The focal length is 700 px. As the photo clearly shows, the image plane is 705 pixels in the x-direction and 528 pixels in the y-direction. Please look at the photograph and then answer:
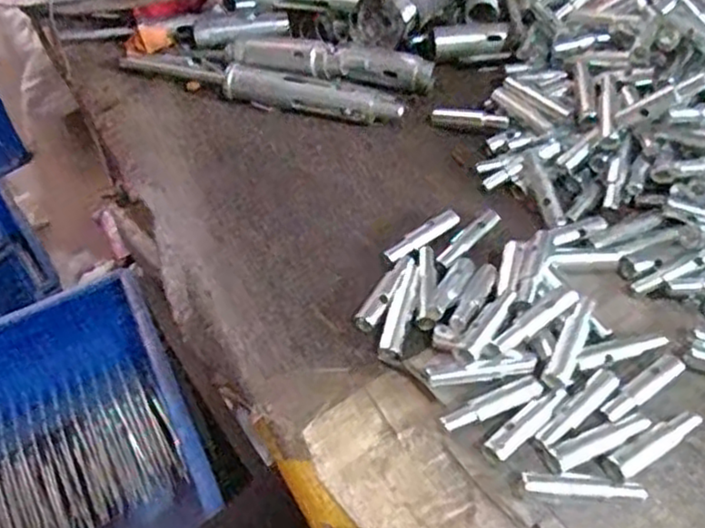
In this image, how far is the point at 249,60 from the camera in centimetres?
47.4

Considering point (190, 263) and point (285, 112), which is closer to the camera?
point (190, 263)

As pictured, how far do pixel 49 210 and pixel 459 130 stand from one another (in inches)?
43.43

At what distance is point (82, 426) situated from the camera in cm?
64.4

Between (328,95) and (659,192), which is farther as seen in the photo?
(328,95)

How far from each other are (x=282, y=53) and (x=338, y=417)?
269mm

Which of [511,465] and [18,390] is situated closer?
[511,465]

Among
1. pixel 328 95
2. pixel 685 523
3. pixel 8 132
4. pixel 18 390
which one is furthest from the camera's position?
pixel 8 132

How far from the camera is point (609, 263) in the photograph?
38.4 centimetres

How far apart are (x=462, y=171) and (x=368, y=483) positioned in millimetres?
217

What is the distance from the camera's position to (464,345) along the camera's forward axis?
325 millimetres

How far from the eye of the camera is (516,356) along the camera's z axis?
33.6 centimetres

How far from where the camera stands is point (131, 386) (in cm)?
65.4

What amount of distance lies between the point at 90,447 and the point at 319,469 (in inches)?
16.52

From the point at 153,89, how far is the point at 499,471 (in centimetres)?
34.6

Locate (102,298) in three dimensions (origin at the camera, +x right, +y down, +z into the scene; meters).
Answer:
(-0.225, 0.031, 0.623)

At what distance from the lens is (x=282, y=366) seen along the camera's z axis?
1.125 ft

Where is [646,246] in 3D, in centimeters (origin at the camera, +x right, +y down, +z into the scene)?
(16.4, -1.0, 39.1)

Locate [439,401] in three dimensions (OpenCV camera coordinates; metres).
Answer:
(0.041, 0.065, 0.330)

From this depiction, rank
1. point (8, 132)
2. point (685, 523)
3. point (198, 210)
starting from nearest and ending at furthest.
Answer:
point (685, 523)
point (198, 210)
point (8, 132)

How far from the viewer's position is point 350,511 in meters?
0.294

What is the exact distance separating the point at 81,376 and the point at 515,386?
1.487 feet

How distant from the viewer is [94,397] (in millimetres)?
645
